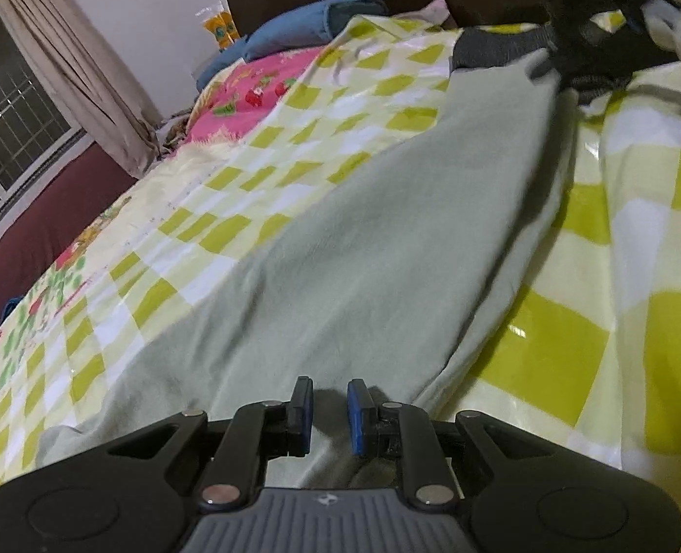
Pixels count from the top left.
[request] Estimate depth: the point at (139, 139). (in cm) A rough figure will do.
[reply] 179 cm
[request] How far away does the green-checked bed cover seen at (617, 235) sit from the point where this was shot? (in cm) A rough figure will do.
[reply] 14 cm
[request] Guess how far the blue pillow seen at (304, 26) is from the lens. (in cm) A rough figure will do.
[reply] 66 cm
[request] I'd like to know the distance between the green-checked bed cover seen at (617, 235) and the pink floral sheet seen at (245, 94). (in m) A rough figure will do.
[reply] 0.84 m
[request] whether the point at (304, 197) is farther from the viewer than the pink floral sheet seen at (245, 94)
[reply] No
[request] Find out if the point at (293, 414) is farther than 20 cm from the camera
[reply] No
